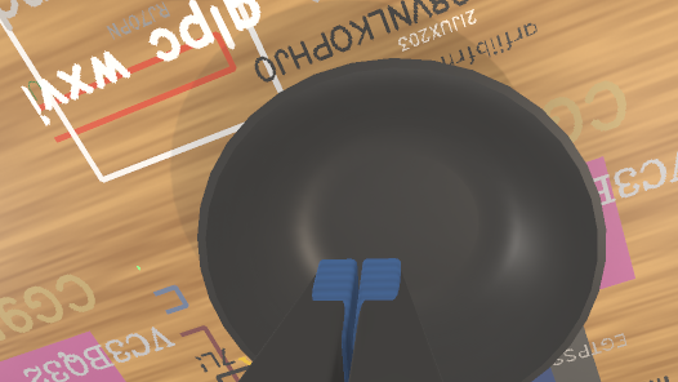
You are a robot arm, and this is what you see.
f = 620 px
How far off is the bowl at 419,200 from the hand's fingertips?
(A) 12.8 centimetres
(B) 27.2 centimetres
A
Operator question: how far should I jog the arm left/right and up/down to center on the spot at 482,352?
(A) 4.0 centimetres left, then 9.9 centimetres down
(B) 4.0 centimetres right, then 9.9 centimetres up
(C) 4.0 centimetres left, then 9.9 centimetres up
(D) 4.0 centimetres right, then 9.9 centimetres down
D
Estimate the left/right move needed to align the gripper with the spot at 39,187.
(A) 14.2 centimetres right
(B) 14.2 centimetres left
B
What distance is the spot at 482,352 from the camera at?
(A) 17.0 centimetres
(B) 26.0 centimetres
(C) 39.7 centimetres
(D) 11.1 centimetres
B
